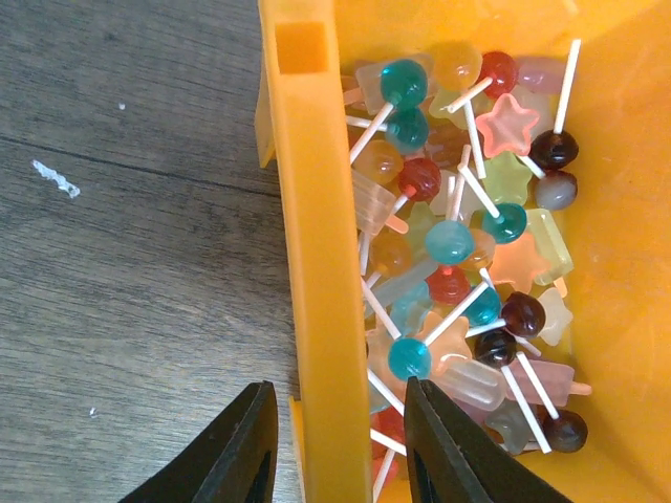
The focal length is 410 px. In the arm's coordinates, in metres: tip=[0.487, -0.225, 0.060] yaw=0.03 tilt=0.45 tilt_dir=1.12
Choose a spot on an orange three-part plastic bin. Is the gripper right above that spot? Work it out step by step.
Orange three-part plastic bin: pixel (615, 224)
Spot straight below the gripper: (342, 404)
Error right in the picture ≈ 0.094 m
Error up in the picture ≈ 0.041 m
Picture right, in the arm's axes = (cos(yaw), sin(yaw)) = (cos(0.03), sin(0.03)) = (1.000, 0.030)
Picture up, in the arm's axes = (-sin(yaw), cos(yaw)) = (-0.030, 1.000)
Move = error right × picture right + error up × picture up = 0.094 × (1.000, 0.030) + 0.041 × (-0.030, 1.000) = (0.093, 0.044) m
New position = tip + move = (0.487, -0.225) + (0.093, 0.044) = (0.580, -0.181) m
Length of the move = √(0.093² + 0.044²) = 0.103 m
Lined up (within 0.02 m)? 0.103 ≥ 0.02, so no
